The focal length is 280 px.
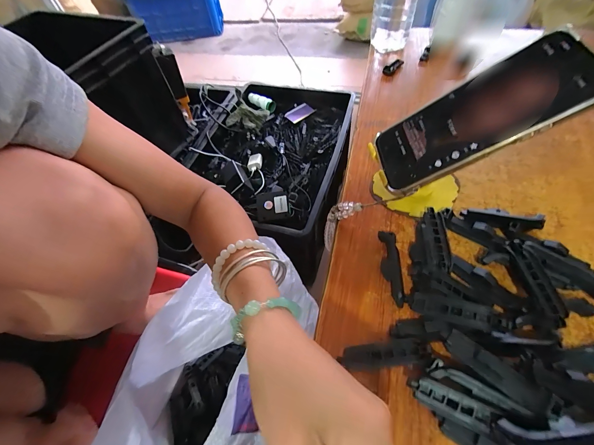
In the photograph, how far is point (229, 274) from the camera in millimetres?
226

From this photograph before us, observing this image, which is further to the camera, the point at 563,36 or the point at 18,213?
the point at 563,36

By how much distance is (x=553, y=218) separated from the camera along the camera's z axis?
29.2 cm

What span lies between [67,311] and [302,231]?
0.485 m

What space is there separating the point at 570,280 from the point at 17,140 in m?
0.424

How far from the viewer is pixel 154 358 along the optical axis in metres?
0.350

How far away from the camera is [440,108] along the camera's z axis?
26.9 centimetres

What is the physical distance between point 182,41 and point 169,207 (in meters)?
2.325

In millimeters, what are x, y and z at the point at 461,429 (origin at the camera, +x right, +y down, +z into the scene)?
(114, 144, 194)

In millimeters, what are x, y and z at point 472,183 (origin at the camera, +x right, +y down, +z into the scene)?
(210, -47, 333)

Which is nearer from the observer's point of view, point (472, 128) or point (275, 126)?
point (472, 128)

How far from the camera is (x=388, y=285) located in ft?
0.871

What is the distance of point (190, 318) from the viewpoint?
37.4 cm

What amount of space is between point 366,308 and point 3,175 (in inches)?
10.53

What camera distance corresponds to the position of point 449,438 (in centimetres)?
19.9

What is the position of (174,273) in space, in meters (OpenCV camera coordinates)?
(-0.223, 0.093, 0.507)

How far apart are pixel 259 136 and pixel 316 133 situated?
0.626 ft

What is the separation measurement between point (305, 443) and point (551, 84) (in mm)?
297

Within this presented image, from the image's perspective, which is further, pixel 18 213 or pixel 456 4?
pixel 456 4

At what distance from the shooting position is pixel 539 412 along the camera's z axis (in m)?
0.187

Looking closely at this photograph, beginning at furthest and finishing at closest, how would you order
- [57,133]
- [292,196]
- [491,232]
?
[292,196] > [491,232] > [57,133]

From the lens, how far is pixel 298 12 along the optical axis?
219.7 centimetres

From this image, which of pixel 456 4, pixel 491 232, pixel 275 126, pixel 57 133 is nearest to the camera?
pixel 57 133
